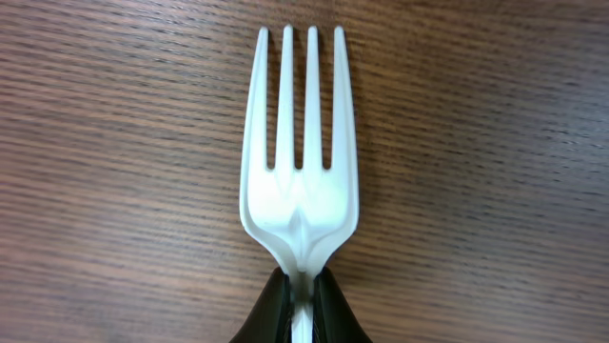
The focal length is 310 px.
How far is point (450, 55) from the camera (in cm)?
7.5
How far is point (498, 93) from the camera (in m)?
0.078
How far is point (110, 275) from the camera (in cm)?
10.2
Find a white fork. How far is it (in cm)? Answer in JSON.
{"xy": [299, 203], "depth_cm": 8.3}
